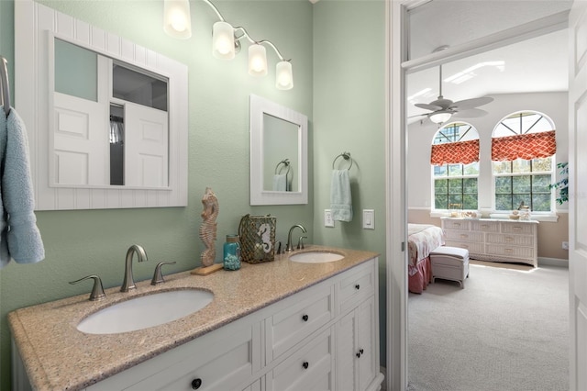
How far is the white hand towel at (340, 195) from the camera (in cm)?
194.7
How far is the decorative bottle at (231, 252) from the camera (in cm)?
138.8
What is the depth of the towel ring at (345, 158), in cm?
202.7
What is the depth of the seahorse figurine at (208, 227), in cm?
136.0
